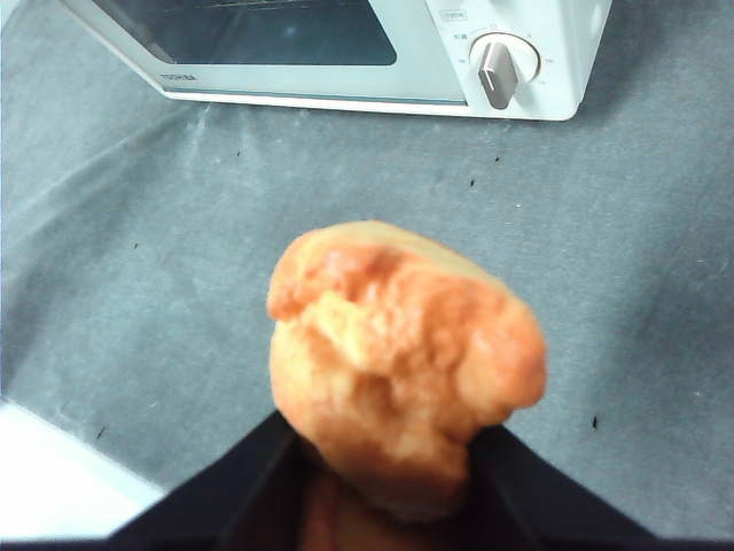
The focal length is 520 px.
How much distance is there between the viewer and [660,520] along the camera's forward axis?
23.7 cm

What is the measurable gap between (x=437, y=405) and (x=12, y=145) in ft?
2.319

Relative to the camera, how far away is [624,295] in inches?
10.93

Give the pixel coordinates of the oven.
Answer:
(344,52)

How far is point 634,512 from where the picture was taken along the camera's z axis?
0.794 feet

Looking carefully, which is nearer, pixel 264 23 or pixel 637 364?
pixel 637 364

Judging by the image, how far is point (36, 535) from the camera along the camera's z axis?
0.382 meters

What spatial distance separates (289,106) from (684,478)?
13.93 inches

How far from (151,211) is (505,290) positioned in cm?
43.5

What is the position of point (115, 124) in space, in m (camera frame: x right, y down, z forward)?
(-0.268, -0.154, 0.535)

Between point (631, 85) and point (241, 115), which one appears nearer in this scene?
point (631, 85)

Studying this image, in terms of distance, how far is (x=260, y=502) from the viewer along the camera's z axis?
79 mm

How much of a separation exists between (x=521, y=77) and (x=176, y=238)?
0.304m

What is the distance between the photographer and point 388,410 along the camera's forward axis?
8.1cm

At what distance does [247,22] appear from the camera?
0.435 m

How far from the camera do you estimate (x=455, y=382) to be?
0.083 metres

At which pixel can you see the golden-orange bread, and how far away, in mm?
[396, 356], 80 mm

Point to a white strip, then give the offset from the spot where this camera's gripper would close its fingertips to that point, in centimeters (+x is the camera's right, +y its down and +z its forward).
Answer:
(56, 494), offset (-24.0, 13.5, 26.5)

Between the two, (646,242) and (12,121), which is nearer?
(646,242)

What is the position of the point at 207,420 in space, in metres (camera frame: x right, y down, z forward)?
(-0.116, 0.101, 0.357)
